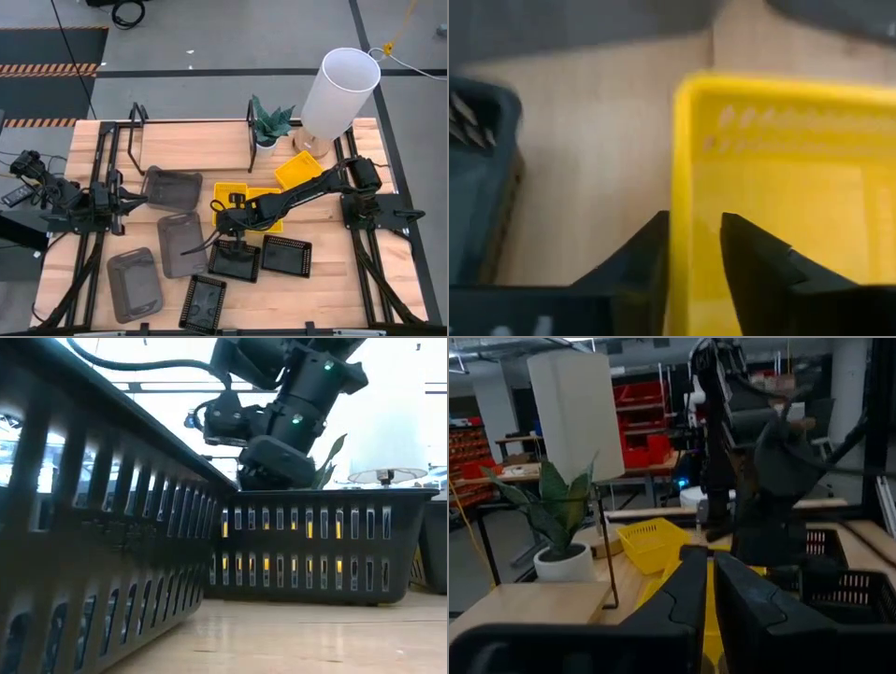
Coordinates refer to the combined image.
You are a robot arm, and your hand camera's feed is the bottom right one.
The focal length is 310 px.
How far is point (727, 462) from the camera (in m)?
0.713
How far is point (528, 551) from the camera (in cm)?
274.0
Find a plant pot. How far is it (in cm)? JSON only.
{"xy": [564, 563], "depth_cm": 51.5}
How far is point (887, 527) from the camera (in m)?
0.694
